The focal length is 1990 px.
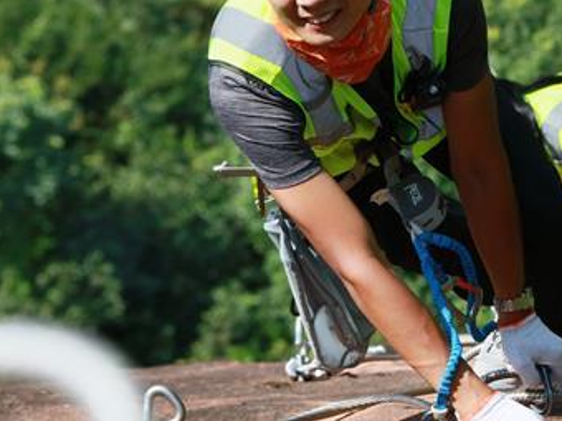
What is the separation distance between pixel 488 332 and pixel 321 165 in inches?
37.5

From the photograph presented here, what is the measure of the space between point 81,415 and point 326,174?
312 cm

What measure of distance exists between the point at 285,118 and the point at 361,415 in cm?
181

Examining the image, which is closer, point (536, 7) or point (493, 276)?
point (493, 276)

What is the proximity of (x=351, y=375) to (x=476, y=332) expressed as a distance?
2.45 meters

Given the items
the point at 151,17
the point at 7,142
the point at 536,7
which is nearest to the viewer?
the point at 536,7

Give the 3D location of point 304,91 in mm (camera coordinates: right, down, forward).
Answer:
(56, -274, 4615)

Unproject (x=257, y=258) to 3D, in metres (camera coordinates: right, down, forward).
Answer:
(-0.29, 0.58, 24.05)

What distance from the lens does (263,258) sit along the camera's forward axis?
23.7 metres

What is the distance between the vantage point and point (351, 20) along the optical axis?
4504 millimetres

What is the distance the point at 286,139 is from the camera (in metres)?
4.58

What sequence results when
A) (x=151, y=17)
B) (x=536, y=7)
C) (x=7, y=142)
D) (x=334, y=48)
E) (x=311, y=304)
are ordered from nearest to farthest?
(x=334, y=48)
(x=311, y=304)
(x=536, y=7)
(x=7, y=142)
(x=151, y=17)

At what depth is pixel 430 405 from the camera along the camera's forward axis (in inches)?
202

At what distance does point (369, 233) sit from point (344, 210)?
0.33 feet

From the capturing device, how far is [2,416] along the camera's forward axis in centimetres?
778

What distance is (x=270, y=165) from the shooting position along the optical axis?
4.59m

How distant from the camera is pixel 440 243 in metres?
4.90

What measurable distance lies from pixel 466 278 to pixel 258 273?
61.5ft

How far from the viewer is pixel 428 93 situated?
4.79 metres

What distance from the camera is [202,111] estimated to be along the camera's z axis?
2672cm

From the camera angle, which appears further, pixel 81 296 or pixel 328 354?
pixel 81 296

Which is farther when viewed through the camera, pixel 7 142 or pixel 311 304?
pixel 7 142

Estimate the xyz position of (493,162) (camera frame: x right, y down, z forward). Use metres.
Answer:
(0.52, -0.12, 4.88)
